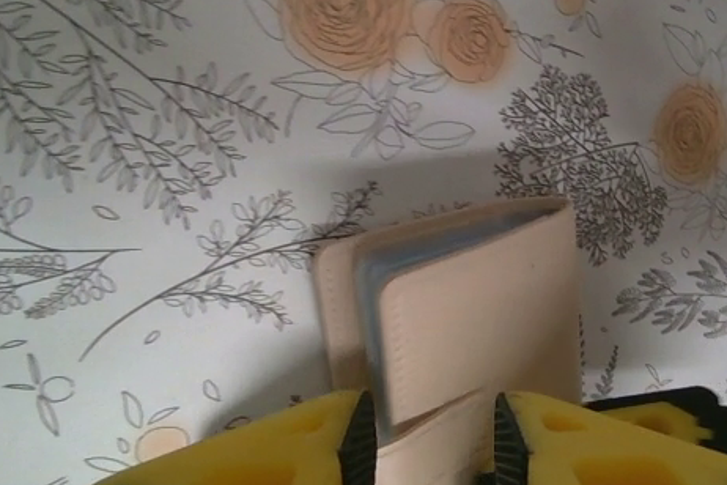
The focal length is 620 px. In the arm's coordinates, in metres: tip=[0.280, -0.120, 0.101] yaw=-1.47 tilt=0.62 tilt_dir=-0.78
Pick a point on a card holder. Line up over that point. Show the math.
Card holder: pixel (452, 310)
Spot straight below the gripper: (281, 300)
Gap right in the picture: about 0.035 m
Gap up in the picture: about 0.000 m
Picture right, in the arm's axes = (cos(yaw), sin(yaw)) = (cos(-1.47), sin(-1.47)) = (0.101, -0.995)
Picture up, in the arm's axes = (-sin(yaw), cos(yaw)) = (0.995, 0.101)
Move = gap right * picture right + gap up * picture up = 0.035 * (0.101, -0.995) + 0.000 * (0.995, 0.101) = (0.004, -0.035) m
Goal = tip + move = (0.280, -0.120) + (0.004, -0.035) = (0.284, -0.155) m
Distance to move = sqrt(0.004^2 + (-0.035)^2) = 0.035 m
Lined up before the move (within 0.02 m)? 0.035 >= 0.02, so no
